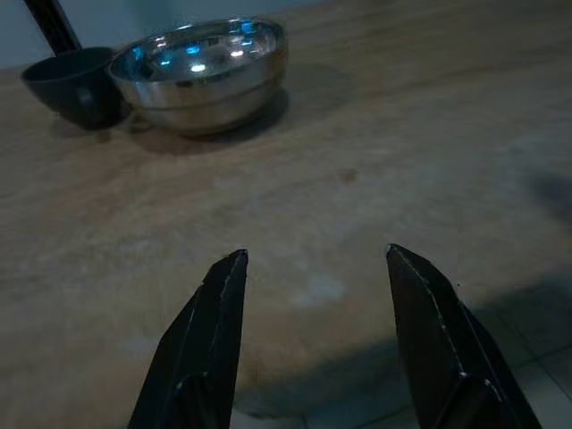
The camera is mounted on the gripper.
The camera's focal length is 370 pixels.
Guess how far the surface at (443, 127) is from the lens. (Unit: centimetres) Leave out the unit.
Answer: 29.7
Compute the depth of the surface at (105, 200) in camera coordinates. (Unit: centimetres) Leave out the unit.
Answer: 28.7
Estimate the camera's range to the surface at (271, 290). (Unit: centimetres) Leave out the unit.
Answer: 20.4
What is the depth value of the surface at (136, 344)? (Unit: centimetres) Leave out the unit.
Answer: 18.8
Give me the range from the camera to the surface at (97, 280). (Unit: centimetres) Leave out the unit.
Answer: 22.5
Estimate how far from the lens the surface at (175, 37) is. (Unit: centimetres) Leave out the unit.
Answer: 37.2
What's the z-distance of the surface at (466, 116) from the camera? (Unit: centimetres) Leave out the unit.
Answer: 30.6
